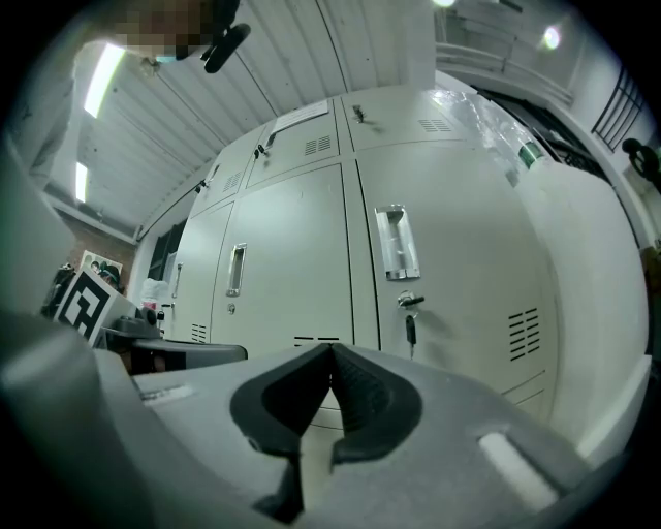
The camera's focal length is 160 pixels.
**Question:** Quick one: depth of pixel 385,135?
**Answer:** about 280 millimetres

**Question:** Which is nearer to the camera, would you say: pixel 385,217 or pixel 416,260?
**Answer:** pixel 416,260

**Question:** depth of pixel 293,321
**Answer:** about 218 millimetres

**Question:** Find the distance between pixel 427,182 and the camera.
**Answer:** about 221 millimetres

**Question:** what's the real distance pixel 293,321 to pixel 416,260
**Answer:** about 193 millimetres

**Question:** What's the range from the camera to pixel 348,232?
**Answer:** about 234 millimetres

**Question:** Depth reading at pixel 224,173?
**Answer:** about 458 millimetres

